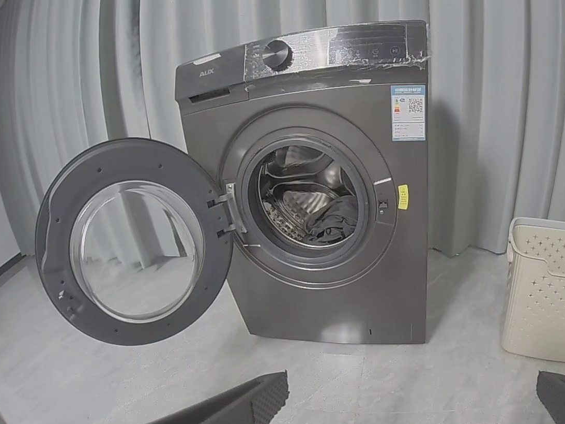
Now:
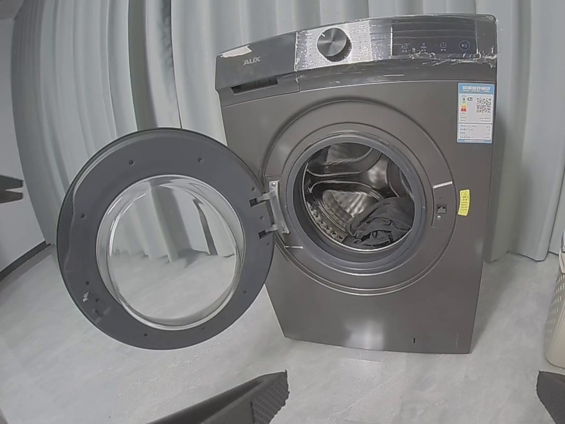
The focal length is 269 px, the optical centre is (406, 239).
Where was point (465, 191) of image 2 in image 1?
[403, 186]
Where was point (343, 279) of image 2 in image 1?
[299, 274]
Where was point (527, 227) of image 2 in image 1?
[486, 222]
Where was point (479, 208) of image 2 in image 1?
[418, 202]
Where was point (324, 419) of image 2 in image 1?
[286, 409]
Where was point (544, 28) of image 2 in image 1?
[496, 28]
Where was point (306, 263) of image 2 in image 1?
[264, 261]
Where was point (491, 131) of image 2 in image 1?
[424, 129]
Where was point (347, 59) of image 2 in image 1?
[290, 68]
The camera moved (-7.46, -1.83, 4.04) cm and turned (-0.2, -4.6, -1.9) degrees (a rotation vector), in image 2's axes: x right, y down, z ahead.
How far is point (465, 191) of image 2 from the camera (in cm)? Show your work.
Same point in image 1: (403, 186)
Lens distortion: small
Corrected for the turn = (403, 186) rotated by (0.2, 4.6, 1.9) degrees = (426, 185)
Disparity in x = 426 − 465 = -39 px
Pixels from centre = 426 − 406 = 20 px
Depth = (focal length × move right − pixels from centre × move ahead) / disparity = (269 × (-7.46) − 20 × 4.04) / (-39) = (-2006.74 − 80.8) / (-39) = -2087.54 / (-39) = 53.5 cm
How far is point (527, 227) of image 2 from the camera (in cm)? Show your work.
Same point in image 1: (486, 222)
Lens distortion: too large to triangulate
Estimated depth ≈ 117.1 cm
